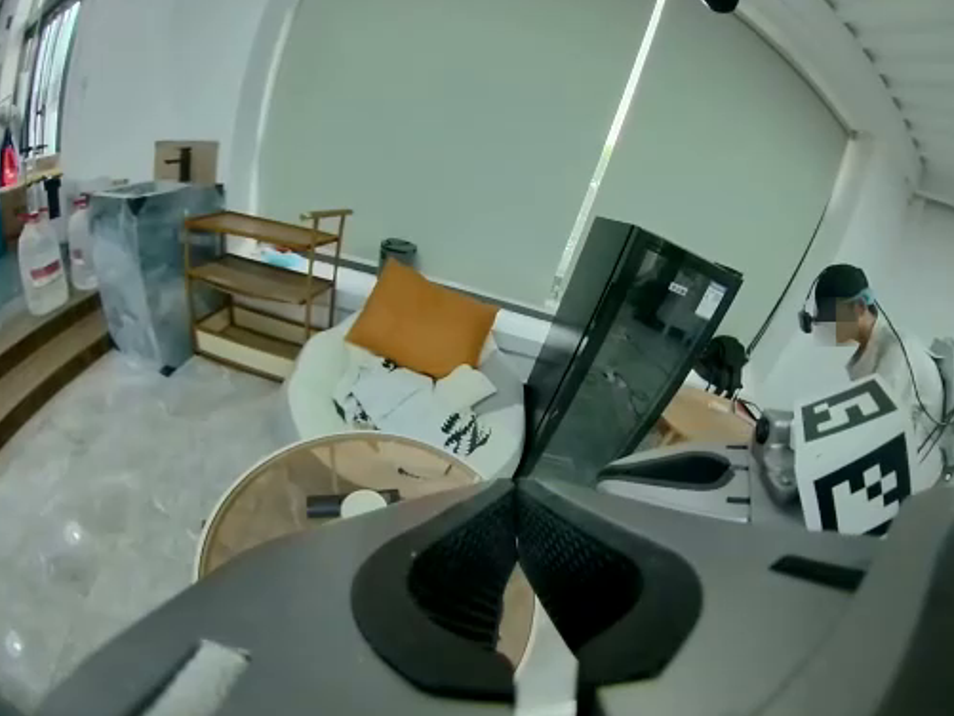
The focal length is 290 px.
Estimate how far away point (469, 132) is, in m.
1.104
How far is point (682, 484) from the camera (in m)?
0.159
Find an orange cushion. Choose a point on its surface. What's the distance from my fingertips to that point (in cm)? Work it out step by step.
Where the fingertips would meet: pixel (525, 470), depth ≈ 11.0 cm
Orange cushion: pixel (414, 320), depth ≈ 110.3 cm
Forward = object depth - fingertip depth = 110.3 - 11.0 = 99.3 cm
Right of the fingertips ≈ -36.8 cm
Down from the fingertips ≈ -12.3 cm
Straight-line distance = √(forward² + right² + down²) = √(99.3² + (-36.8)² + (-12.3)²) = 106.6 cm
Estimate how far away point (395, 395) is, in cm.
102.0
